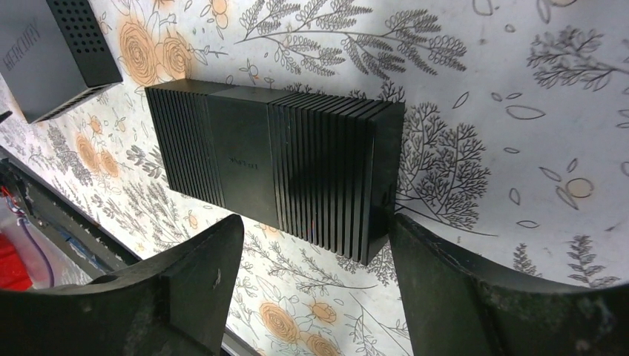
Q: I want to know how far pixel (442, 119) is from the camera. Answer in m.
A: 0.125 m
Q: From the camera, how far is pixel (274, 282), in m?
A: 0.234 m
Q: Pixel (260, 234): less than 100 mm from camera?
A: no
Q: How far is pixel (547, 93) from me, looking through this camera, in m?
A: 0.103 m
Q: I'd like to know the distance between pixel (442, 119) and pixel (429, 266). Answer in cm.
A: 5.9 cm
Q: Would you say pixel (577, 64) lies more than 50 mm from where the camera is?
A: yes
